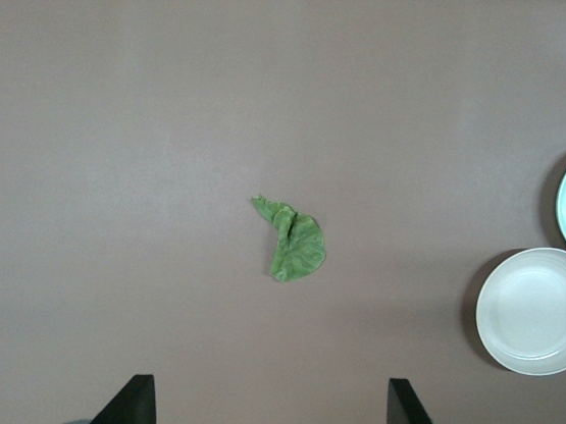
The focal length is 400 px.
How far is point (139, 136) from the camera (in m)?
0.610
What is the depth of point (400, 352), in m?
0.632
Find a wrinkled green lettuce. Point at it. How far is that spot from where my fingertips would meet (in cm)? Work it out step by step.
Where the fingertips would meet: pixel (272, 398), depth ≈ 16.4 cm
Wrinkled green lettuce: pixel (299, 255), depth ≈ 61.5 cm
Ahead = object depth - fingertip depth = 61.5 - 16.4 = 45.1 cm
Right of the fingertips ≈ 1.4 cm
Down from the fingertips ≈ -5.2 cm
Total distance = sqrt(ahead^2 + right^2 + down^2) = sqrt(45.1^2 + 1.4^2 + (-5.2)^2) = 45.4 cm
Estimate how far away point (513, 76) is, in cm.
59.4
